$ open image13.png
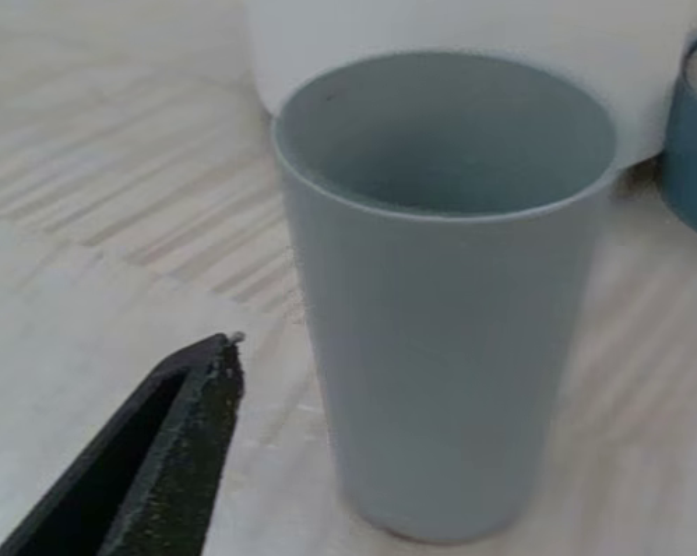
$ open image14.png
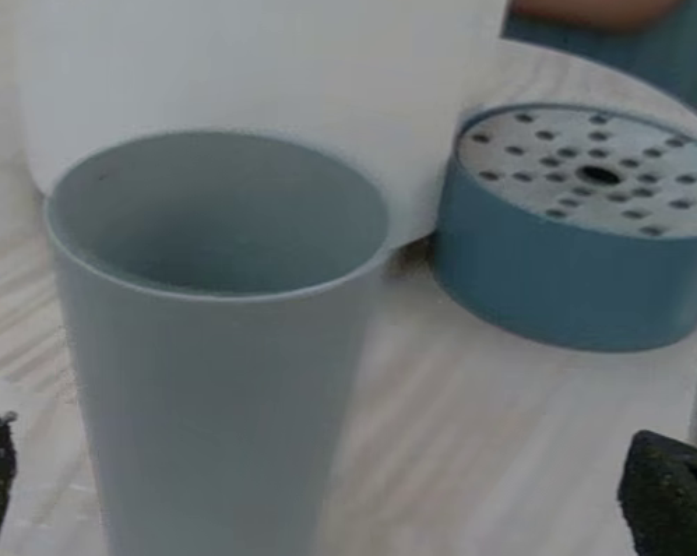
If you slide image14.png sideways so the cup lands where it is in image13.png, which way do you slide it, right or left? right
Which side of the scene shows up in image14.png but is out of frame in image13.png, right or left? right
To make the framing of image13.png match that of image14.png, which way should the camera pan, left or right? right
